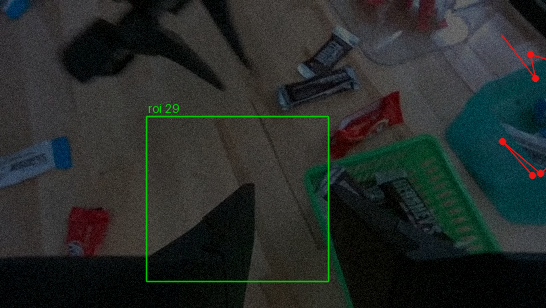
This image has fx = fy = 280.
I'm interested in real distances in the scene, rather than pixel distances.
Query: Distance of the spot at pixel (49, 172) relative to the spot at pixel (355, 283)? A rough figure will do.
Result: 30 cm
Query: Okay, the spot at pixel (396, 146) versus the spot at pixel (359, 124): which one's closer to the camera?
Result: the spot at pixel (396, 146)
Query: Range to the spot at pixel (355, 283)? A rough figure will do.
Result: 8 cm
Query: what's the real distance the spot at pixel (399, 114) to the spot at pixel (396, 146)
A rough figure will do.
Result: 8 cm
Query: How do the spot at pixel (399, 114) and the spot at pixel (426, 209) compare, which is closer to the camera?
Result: the spot at pixel (426, 209)
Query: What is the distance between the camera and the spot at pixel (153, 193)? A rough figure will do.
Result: 26 cm
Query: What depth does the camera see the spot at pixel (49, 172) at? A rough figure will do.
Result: 27 cm
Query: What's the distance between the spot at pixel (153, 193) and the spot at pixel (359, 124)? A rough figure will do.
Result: 21 cm
